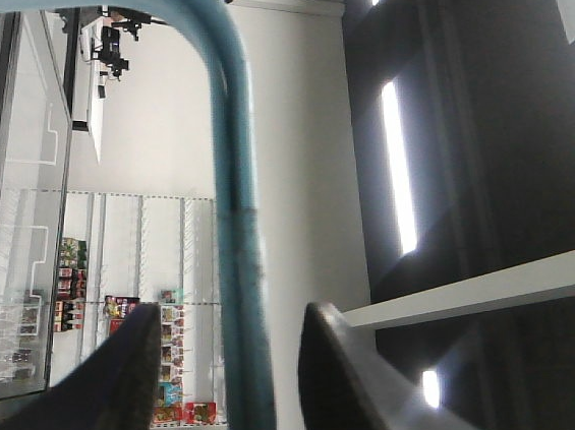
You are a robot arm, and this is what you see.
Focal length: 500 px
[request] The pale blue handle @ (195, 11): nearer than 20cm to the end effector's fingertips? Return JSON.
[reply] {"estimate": true}
